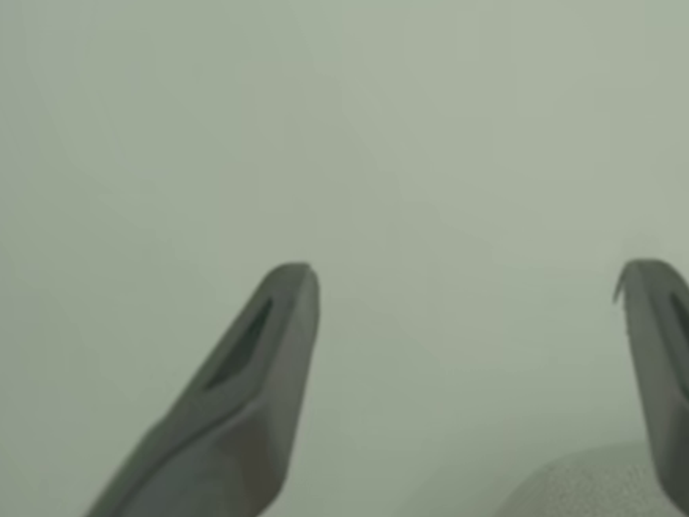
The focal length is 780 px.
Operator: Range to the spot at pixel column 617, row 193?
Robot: Around 48.1 cm.
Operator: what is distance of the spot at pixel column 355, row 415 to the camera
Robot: Around 56.9 cm.
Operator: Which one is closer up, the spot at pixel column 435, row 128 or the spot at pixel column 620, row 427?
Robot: The spot at pixel column 435, row 128.
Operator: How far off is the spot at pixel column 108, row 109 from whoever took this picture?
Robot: Around 48.6 cm.
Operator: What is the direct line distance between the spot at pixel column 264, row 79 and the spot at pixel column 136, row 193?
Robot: Around 11.2 cm.
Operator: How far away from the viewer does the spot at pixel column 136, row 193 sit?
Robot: Around 50.9 cm.
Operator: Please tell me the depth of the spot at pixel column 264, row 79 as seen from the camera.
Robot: Around 47.0 cm.
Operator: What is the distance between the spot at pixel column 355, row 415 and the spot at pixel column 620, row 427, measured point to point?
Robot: Around 19.2 cm.
